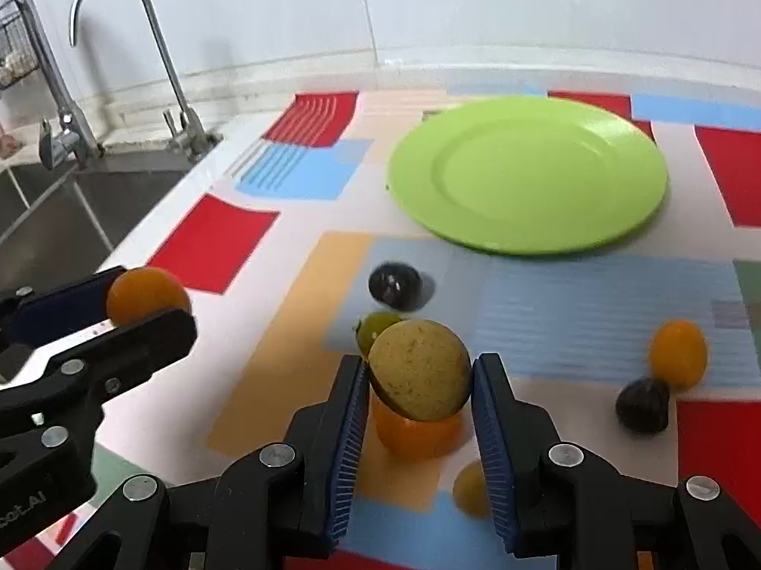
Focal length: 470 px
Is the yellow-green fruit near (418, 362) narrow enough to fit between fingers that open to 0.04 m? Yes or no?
yes
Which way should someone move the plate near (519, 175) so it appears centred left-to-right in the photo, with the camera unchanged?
left
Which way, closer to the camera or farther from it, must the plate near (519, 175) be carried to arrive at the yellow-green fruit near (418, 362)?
closer
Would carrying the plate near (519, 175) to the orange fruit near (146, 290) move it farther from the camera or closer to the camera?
closer
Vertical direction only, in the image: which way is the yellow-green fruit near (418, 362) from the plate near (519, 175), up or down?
down
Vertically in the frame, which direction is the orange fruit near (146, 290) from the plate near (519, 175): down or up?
down
